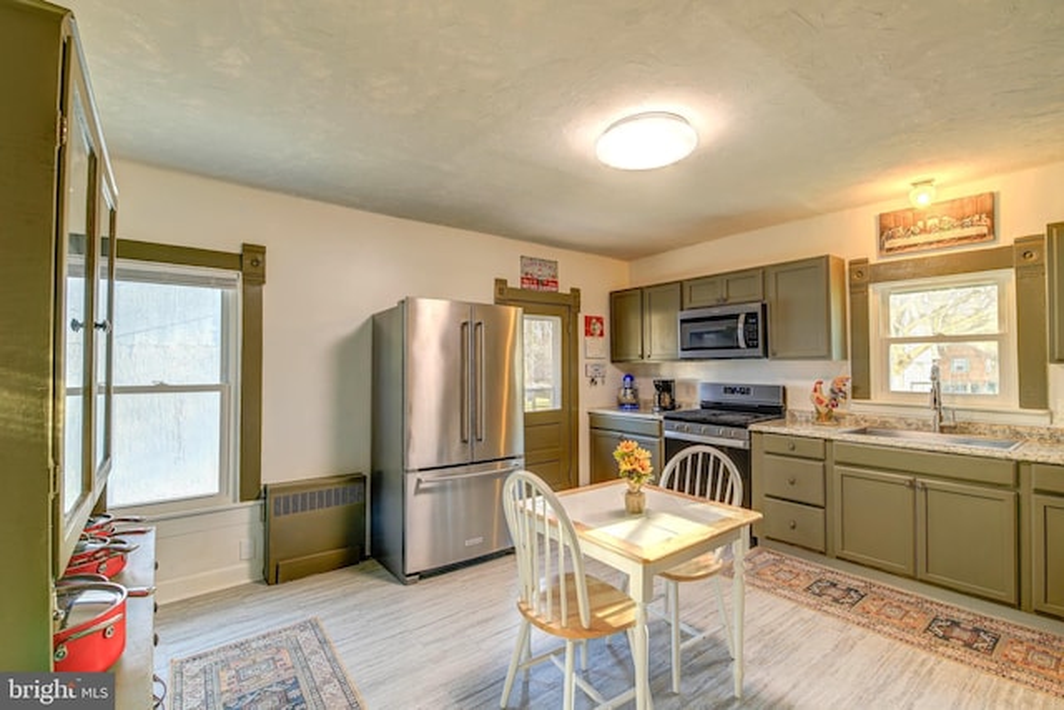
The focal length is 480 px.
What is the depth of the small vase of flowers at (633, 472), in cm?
205.1
